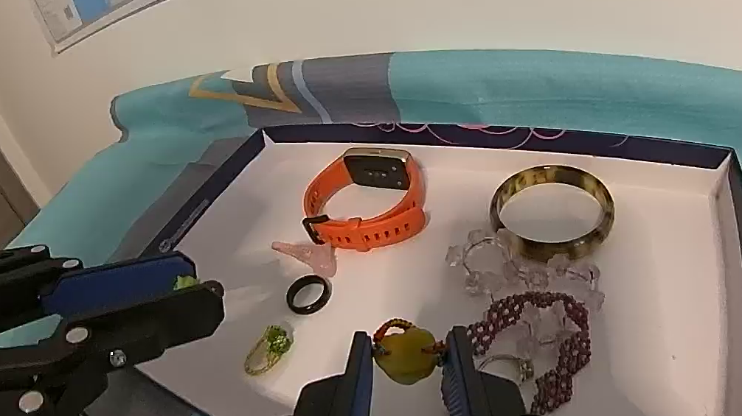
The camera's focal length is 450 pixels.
**Question:** Please work out how wide the yellow-green stone pendant is.
**Answer:** 2.0 centimetres.

**Question:** The orange watch or the yellow-green stone pendant, which one's closer?
[a] the orange watch
[b] the yellow-green stone pendant
**Answer:** b

**Question:** Report the point-to-point distance between the orange watch located at (366, 204) and the yellow-green stone pendant located at (408, 362).
[a] 15.0 centimetres
[b] 31.3 centimetres
**Answer:** a

